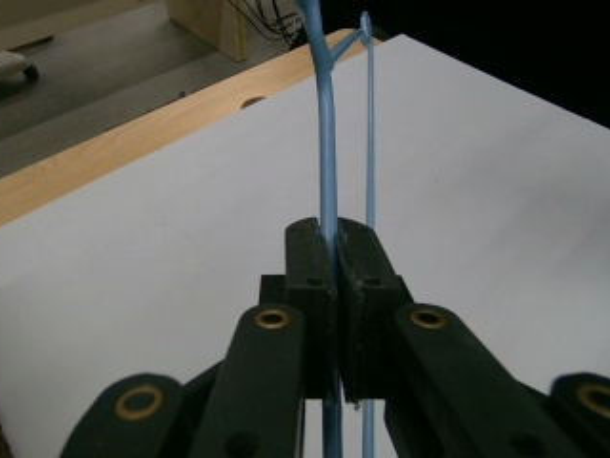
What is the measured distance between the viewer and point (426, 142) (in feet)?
1.47

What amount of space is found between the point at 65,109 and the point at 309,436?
159.0 centimetres

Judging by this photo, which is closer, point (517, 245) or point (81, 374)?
point (81, 374)

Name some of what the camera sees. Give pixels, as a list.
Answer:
- pinched wire (326, 189)

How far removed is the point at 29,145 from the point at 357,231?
5.164 feet

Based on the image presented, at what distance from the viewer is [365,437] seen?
25.7 centimetres

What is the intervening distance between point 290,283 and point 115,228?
331 mm

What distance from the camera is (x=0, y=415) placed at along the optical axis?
0.26 meters

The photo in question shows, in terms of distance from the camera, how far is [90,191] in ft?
1.28

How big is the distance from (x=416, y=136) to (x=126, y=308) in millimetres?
336

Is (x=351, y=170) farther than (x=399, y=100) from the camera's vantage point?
No

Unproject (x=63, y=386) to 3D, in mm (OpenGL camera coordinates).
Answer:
(-166, -108, -274)

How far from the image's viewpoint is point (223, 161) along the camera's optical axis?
0.42m

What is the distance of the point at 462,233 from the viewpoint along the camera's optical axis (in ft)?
1.21

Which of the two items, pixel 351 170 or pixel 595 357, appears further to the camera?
pixel 351 170

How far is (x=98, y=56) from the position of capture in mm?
1706

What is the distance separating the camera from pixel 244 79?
0.55 m

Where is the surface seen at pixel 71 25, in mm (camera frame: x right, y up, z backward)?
(-706, 614, -1209)
